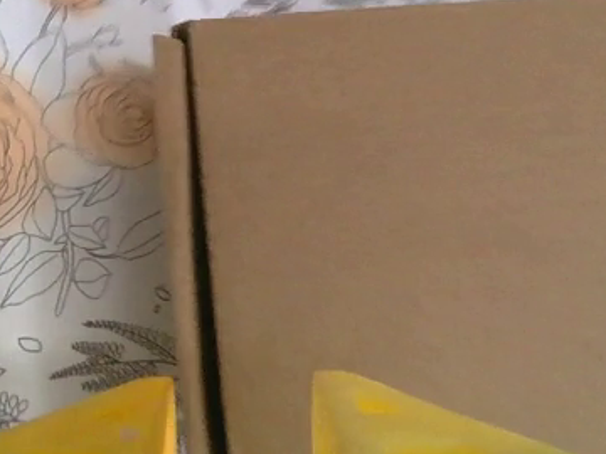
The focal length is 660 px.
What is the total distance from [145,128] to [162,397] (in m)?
0.10

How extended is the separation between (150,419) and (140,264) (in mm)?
88

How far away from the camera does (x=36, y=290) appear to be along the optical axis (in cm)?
14.6

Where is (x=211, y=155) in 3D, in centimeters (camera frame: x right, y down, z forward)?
(-2.2, -1.7, 15.6)

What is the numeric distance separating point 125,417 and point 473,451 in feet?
0.13

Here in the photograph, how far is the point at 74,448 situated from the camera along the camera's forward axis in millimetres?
72

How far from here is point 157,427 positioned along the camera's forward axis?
80 millimetres

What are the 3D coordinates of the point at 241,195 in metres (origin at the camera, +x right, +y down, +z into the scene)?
(-0.015, -0.008, 0.155)

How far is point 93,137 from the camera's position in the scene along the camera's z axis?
0.525 ft

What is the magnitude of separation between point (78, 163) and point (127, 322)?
4.1cm

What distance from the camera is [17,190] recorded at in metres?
0.15

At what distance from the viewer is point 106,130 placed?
16.2 centimetres

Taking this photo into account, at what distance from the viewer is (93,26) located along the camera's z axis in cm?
16.4

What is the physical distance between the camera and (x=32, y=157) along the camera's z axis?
150 millimetres

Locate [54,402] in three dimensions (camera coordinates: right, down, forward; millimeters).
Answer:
(-56, 39, 145)

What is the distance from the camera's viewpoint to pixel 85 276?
0.15 metres
